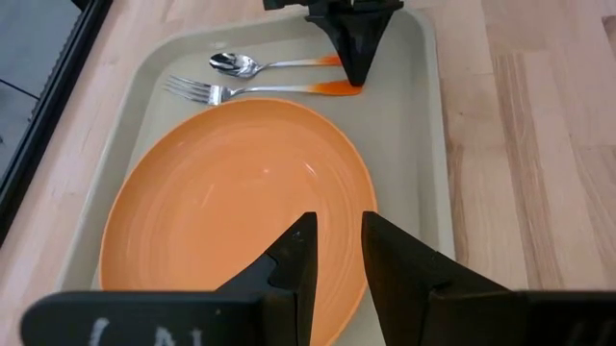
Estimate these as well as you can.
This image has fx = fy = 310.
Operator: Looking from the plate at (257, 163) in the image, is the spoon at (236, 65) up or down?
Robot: Up.
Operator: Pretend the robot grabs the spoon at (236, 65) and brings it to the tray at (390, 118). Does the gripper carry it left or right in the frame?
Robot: Right.
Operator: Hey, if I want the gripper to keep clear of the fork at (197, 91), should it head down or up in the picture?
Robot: Down.
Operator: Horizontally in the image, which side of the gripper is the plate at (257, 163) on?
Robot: Left.
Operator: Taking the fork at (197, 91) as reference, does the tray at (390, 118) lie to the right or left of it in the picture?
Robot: Right.
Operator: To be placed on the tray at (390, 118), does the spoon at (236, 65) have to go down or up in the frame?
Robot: Down.
